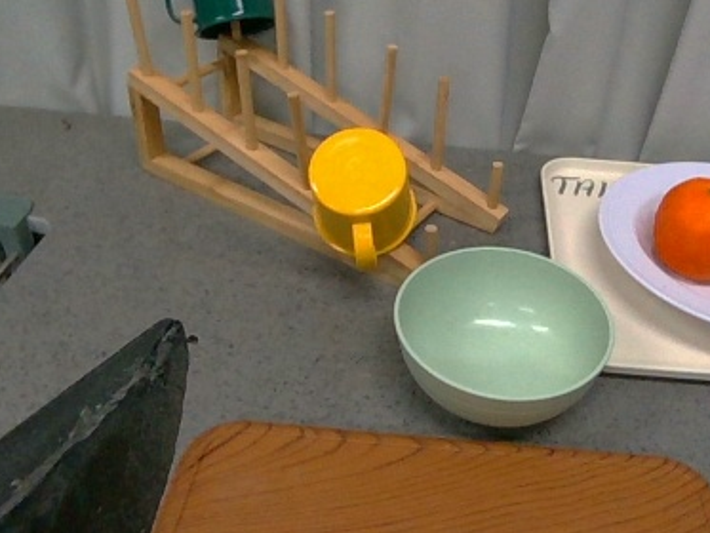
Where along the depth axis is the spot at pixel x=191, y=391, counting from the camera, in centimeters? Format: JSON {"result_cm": 50.3}
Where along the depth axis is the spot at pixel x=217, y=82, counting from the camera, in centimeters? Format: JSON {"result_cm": 73.9}
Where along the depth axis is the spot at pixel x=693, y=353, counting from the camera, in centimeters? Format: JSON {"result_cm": 52.2}
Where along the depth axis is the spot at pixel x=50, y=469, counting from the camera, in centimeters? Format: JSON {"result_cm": 7.4}
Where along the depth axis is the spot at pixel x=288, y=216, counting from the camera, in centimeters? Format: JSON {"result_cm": 63.2}
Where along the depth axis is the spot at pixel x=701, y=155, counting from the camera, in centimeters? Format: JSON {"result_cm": 71.5}
